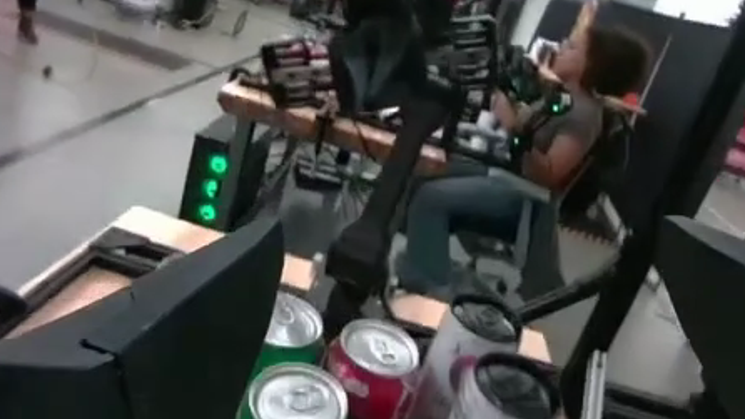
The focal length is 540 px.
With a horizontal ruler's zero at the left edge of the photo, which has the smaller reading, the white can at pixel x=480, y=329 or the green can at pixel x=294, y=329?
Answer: The green can
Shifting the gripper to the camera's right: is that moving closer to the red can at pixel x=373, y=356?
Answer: No
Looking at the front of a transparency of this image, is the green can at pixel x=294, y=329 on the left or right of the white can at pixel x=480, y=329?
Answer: Left
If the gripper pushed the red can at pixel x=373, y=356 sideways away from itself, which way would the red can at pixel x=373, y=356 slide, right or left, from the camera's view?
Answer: Left
